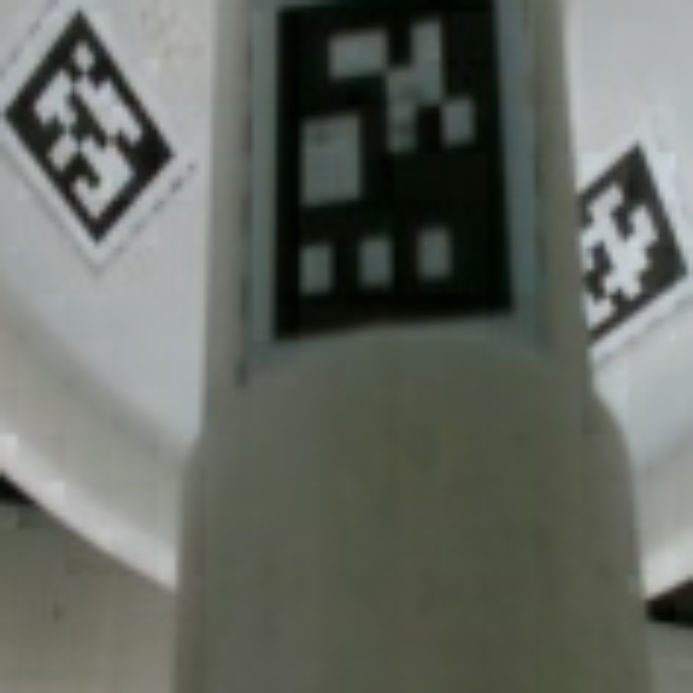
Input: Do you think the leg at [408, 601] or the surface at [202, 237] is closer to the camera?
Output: It looks like the leg at [408, 601] is nearer.
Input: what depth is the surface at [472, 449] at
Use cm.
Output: Maybe 6.6 cm.
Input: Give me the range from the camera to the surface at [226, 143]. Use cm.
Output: The surface at [226, 143] sits about 7.9 cm away.
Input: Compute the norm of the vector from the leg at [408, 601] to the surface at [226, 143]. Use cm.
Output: ~2.9 cm
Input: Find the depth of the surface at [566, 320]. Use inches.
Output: Somewhere near 2.9 in.
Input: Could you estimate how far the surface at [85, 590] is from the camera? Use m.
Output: Around 0.177 m.
